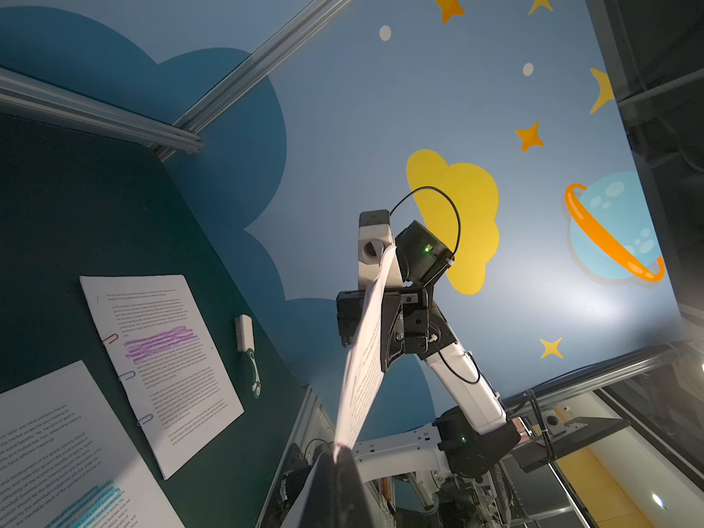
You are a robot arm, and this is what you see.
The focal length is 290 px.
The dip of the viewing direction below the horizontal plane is 10°.
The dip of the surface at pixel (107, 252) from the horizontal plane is 0°.
